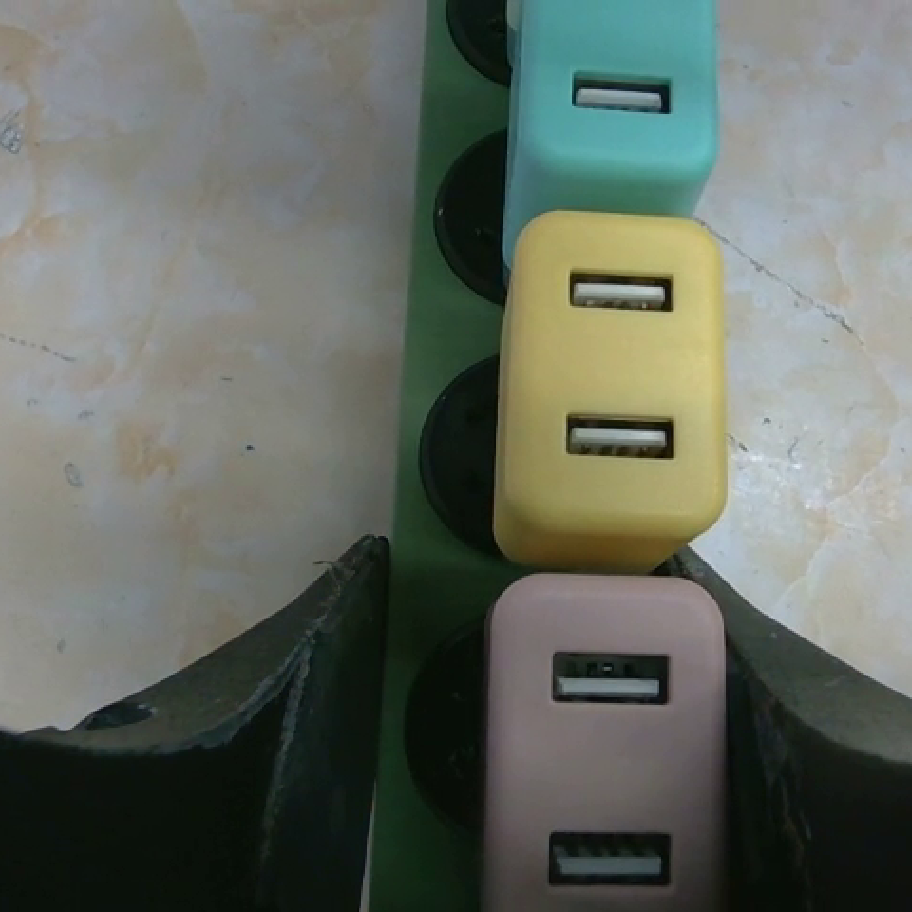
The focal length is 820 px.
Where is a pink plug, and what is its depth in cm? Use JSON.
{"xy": [603, 759], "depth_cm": 8.7}
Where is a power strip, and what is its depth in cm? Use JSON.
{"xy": [443, 331], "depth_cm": 14.5}
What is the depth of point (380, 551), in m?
0.14
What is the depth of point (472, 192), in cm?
14.8
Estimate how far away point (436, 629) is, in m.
0.13
